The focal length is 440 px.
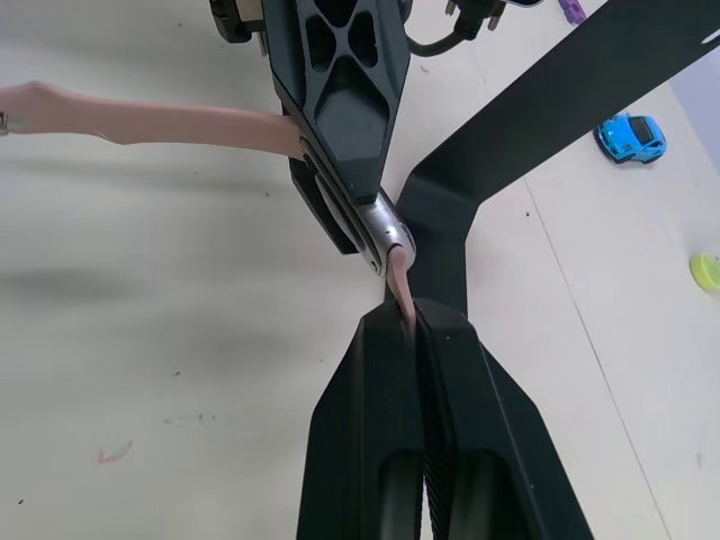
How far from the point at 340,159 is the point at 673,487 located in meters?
0.347

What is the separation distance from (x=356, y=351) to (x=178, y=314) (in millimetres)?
133

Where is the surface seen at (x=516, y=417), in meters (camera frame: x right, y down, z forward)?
(0.022, 0.021, 0.064)

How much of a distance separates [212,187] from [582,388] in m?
0.259

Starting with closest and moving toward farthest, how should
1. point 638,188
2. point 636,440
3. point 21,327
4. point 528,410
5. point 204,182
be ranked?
point 528,410
point 21,327
point 204,182
point 636,440
point 638,188

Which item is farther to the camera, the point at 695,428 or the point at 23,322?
the point at 695,428

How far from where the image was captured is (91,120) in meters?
0.095

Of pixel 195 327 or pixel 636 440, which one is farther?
pixel 636 440

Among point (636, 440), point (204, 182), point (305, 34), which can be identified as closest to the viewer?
point (305, 34)

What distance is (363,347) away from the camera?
0.072m

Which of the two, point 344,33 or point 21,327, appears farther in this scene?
point 21,327

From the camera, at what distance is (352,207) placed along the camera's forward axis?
0.094 m

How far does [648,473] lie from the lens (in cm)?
29.4

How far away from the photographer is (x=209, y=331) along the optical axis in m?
0.187

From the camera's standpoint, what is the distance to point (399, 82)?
97 mm

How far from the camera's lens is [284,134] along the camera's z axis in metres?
0.092

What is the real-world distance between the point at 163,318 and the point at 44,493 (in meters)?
0.068

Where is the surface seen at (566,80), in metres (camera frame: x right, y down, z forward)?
(0.080, -0.075, 0.172)

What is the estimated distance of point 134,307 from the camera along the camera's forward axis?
175 mm

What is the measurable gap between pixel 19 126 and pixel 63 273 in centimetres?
8.7

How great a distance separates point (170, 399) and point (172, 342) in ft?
0.073

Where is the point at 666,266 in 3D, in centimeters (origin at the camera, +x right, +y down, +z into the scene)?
(28.5, -0.5, 41.1)

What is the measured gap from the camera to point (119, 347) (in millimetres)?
169
